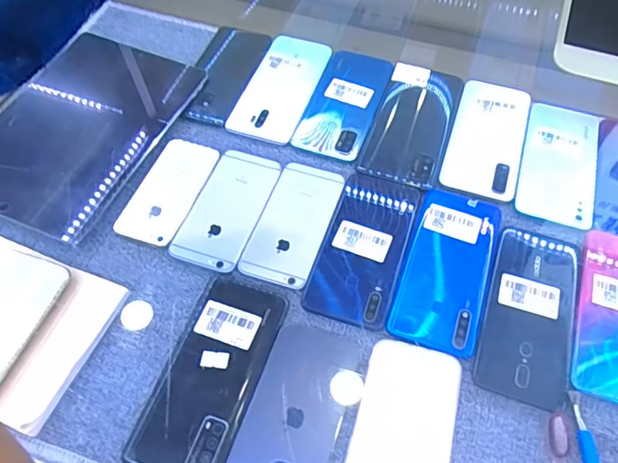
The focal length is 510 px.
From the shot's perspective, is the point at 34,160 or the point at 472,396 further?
the point at 34,160

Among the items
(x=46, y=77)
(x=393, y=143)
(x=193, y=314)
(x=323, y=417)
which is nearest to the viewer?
(x=323, y=417)

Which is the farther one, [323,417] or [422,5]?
[422,5]

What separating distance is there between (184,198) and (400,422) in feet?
0.952

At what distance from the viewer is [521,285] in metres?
0.442

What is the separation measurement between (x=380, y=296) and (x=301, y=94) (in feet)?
0.857

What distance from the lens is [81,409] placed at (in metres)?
0.404

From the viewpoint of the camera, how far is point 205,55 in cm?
61.4

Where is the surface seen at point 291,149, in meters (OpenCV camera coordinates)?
(-0.019, -0.088, 0.545)

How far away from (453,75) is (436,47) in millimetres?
47

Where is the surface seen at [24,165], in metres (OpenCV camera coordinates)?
(-0.377, -0.087, 0.688)

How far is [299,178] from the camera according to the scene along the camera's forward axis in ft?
1.687

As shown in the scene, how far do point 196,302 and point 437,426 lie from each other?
0.226 m

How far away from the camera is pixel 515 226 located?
1.593 ft

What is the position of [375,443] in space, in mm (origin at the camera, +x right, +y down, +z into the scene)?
(50, 160, 380)

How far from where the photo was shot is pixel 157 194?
51.1 cm

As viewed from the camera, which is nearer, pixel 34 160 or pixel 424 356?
pixel 424 356

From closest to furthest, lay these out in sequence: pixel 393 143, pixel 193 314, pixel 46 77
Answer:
pixel 193 314
pixel 393 143
pixel 46 77

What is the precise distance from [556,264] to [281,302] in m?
0.251

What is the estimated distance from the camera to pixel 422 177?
512 mm

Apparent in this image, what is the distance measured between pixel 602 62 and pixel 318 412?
0.306 meters

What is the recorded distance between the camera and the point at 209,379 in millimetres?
409

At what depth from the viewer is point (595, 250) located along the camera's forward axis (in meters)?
0.460
